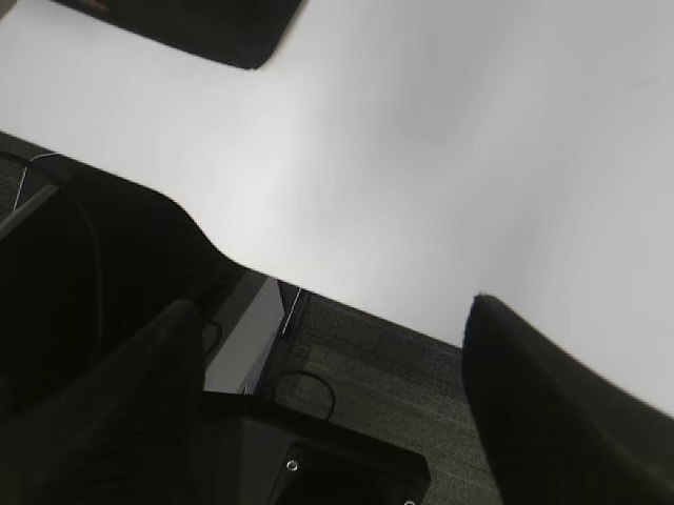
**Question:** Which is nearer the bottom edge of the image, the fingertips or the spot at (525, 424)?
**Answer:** the spot at (525, 424)

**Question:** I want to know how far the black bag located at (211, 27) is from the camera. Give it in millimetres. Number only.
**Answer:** 265

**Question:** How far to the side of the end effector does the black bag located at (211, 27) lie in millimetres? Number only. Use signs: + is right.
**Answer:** -59

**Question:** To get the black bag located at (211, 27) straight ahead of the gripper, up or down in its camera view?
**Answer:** up

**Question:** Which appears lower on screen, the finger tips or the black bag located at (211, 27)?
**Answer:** the finger tips

